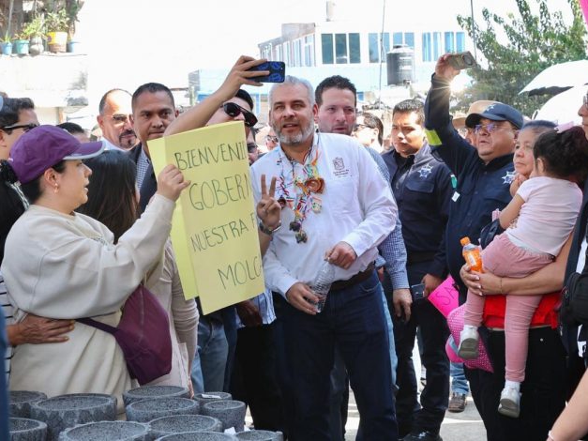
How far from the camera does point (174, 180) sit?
11.6 feet

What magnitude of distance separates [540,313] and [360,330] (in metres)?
0.96

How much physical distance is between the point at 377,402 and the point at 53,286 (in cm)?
218

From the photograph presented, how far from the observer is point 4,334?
1.23 m

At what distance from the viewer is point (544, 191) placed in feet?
14.9

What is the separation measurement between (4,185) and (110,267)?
0.73 metres

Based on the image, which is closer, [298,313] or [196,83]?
[298,313]

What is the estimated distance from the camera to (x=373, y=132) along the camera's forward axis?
906cm

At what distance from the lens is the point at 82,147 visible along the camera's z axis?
3.63m

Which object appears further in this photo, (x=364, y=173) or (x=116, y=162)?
(x=364, y=173)

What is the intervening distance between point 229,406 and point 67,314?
2.69ft

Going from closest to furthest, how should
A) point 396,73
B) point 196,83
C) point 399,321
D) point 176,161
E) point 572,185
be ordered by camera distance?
1. point 176,161
2. point 572,185
3. point 399,321
4. point 396,73
5. point 196,83

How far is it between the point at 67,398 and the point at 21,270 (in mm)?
636

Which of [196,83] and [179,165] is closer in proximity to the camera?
[179,165]

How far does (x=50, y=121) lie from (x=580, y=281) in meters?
21.9

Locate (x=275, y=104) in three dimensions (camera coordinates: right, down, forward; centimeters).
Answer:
(-11, -66, 514)

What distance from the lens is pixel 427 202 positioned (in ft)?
22.6

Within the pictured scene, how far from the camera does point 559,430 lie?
8.75 feet

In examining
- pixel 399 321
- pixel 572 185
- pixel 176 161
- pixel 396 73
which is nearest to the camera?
pixel 176 161

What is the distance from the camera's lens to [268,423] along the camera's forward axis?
6.30 metres

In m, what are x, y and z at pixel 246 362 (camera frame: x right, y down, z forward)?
(-0.34, 1.00, 6.31)

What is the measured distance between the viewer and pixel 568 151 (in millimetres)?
4558

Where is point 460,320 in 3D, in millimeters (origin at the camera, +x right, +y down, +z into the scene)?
(917, 549, 4902)
